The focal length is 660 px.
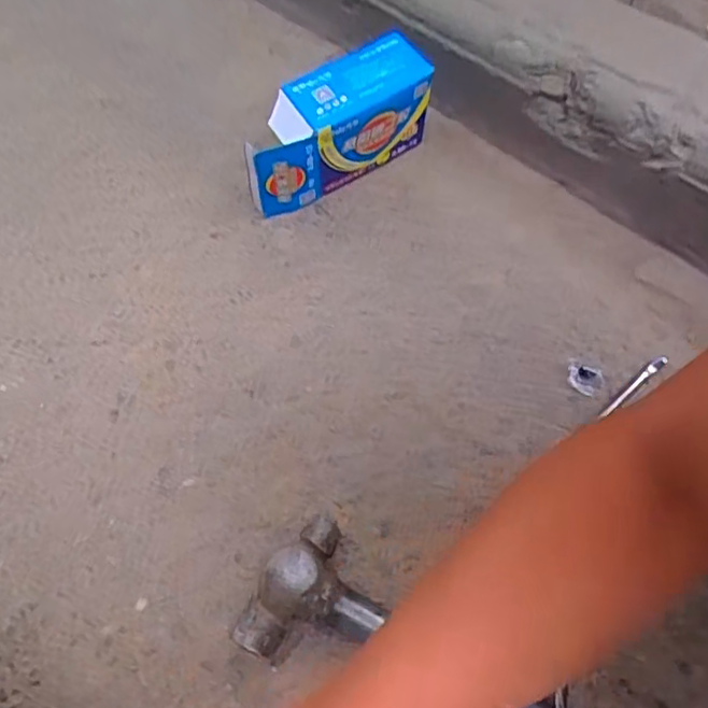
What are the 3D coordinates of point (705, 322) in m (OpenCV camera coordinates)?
(0.329, -0.030, 0.621)

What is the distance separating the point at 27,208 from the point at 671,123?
638 mm

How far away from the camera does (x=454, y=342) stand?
62.8 centimetres

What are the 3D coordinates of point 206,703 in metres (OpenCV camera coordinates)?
(-0.111, 0.262, 0.497)

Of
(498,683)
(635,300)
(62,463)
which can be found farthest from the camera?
(635,300)

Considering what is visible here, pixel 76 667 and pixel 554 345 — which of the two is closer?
pixel 76 667

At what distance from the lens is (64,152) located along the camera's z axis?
0.740 metres

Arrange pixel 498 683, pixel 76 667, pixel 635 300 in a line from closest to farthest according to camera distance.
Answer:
1. pixel 498 683
2. pixel 76 667
3. pixel 635 300

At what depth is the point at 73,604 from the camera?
52.6cm

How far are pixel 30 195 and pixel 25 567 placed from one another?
395 mm

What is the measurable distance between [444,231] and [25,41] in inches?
21.76

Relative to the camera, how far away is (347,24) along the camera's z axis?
0.746 m

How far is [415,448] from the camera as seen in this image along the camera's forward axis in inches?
23.12

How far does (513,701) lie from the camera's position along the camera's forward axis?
294 mm

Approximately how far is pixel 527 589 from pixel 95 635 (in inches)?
14.72

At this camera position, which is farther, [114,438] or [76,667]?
[114,438]

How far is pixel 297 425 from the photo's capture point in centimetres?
59.7

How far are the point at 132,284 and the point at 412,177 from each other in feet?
1.026

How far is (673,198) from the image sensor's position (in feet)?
1.959

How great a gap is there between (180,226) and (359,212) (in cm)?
18.8

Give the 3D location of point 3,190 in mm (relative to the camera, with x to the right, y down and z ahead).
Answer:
(-378, -176, 717)

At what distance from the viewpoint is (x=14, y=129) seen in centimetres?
75.2

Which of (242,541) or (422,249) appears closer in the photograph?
(242,541)
